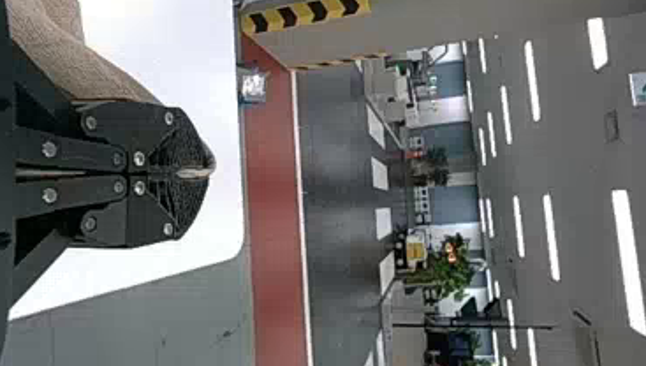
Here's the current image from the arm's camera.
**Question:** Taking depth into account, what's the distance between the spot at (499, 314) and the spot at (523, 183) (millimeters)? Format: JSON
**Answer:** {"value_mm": 2670}

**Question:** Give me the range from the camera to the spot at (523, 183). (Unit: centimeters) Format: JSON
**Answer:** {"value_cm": 726}

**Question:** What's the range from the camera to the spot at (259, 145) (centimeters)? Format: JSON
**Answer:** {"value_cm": 251}

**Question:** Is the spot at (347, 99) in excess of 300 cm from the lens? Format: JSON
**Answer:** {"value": true}

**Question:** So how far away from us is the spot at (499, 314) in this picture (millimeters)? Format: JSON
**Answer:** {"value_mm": 5957}

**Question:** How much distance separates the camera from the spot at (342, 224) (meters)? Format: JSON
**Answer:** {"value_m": 4.41}

